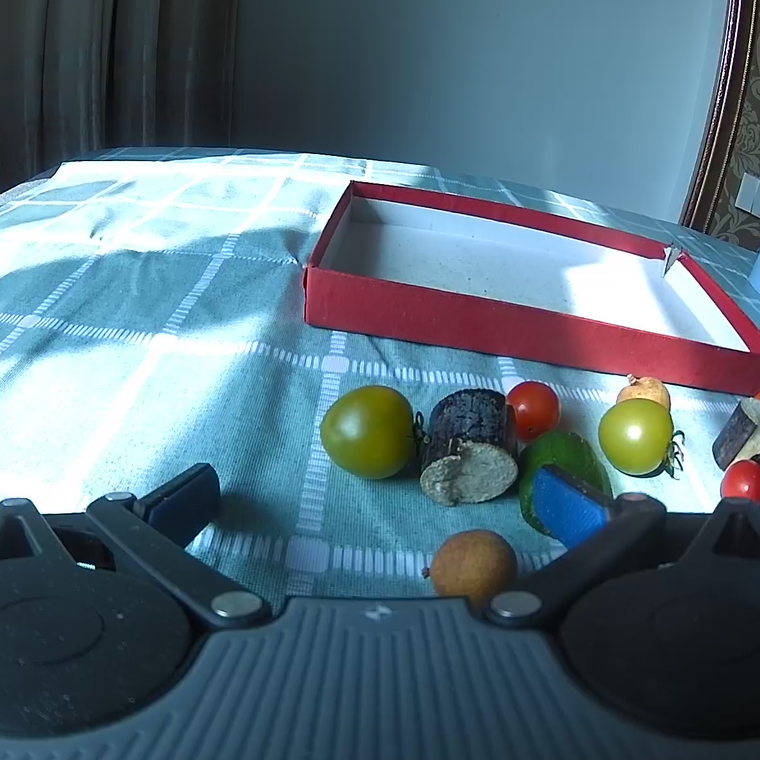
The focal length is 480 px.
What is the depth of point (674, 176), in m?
0.949
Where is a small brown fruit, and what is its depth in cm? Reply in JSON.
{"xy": [473, 566], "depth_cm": 12.2}
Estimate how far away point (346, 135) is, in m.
1.146
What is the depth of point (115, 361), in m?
0.206
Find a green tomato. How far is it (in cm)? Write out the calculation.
Location: (367, 436)
Opposite edges: (320, 435), (413, 430)
Span in the image = √((413 - 320)² + (435 - 430)²) = 93 px
Real span ≈ 3.3 cm
Distance = focal length × real span / span in the image = 480 × 3.3 / 93 = 17.0 cm
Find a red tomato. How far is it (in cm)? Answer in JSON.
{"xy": [743, 479], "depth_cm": 16.6}
